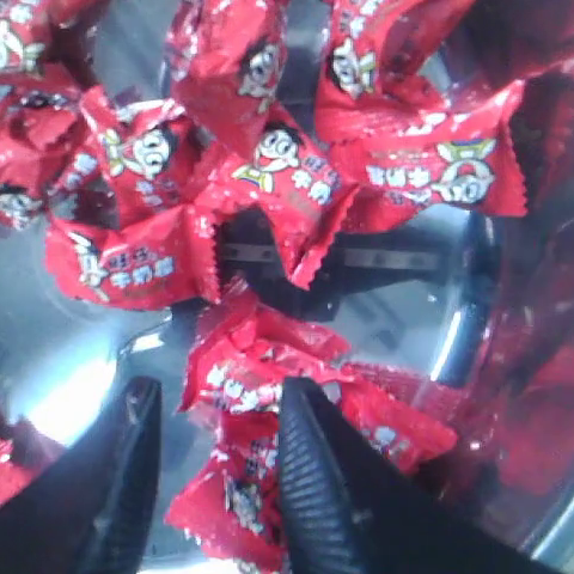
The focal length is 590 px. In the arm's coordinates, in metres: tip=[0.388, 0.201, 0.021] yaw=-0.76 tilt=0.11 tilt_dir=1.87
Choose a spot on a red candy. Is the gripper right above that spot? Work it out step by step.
Red candy: at (225, 50)
Going straight down, the gripper lands at: (228, 385)
Gap right in the picture ≈ -0.002 m
Gap up in the picture ≈ 0.071 m
Picture right, in the arm's axes = (cos(yaw), sin(yaw)) = (cos(-0.76), sin(-0.76)) = (0.725, -0.689)
Picture up, in the arm's axes = (-sin(yaw), cos(yaw)) = (0.689, 0.725)
Move = gap right * picture right + gap up * picture up = -0.002 * (0.725, -0.689) + 0.071 * (0.689, 0.725) = (0.047, 0.053) m
Target = tip + move = (0.388, 0.201) + (0.047, 0.053) = (0.435, 0.254) m
Distance to move = sqrt(0.047^2 + 0.053^2) = 0.071 m
Lined up (within 0.02 m)? 0.071 >= 0.02, so no
